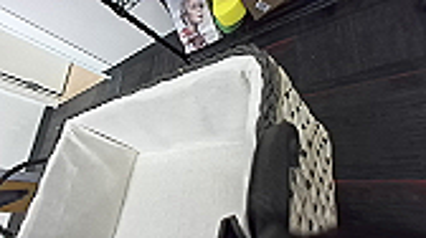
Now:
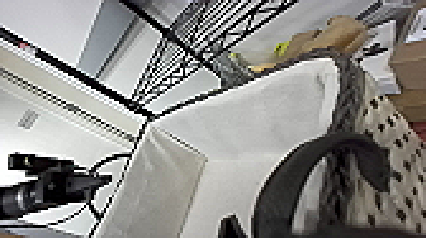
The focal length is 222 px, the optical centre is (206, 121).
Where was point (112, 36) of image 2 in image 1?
out of view
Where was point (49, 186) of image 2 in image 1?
out of view
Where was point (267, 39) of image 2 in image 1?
out of view
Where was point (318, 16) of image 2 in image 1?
out of view
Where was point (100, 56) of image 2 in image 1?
out of view
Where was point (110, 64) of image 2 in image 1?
out of view
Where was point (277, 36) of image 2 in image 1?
out of view
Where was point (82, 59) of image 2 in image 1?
out of view
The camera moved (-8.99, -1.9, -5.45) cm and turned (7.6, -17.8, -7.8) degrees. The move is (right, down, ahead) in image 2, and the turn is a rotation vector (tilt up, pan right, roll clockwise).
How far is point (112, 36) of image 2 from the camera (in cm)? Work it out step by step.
Same point in image 1: out of view, so can't triangulate
Depth ≈ 77.0 cm
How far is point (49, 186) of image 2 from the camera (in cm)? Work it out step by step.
Same point in image 1: out of view, so can't triangulate
Depth ≈ 32.9 cm
